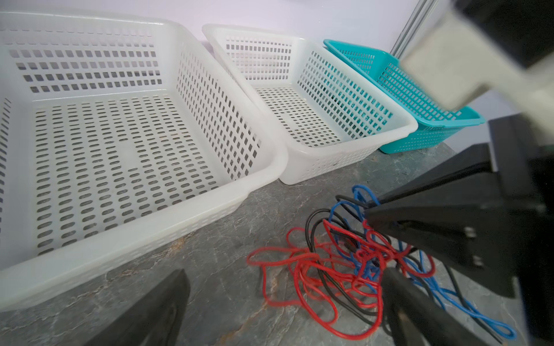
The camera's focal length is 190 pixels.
Query: Tell me if the fingertips are on the left or right side of the perforated white basket near (131,127) as seen in the image.
Result: right
Query: Relative to the perforated white basket near (131,127), which way is the teal basket near (443,124) in the photo: right or left?
Result: right
Query: After the gripper moves 40 cm in its pointing direction, are the fingertips short of the point level with the perforated white basket near (131,127)?
Result: no
